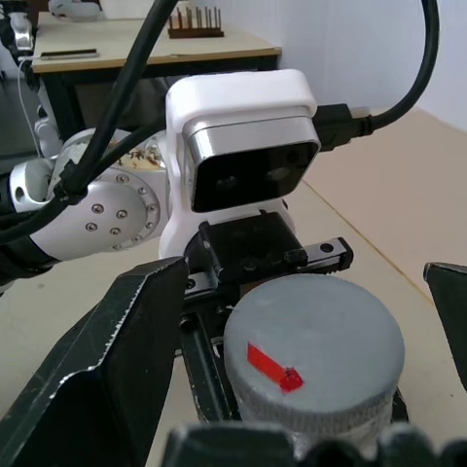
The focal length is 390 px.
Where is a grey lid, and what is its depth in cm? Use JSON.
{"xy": [322, 326], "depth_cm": 10.3}
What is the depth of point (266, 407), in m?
0.088
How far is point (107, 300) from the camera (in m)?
0.070
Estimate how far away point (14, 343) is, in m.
0.328
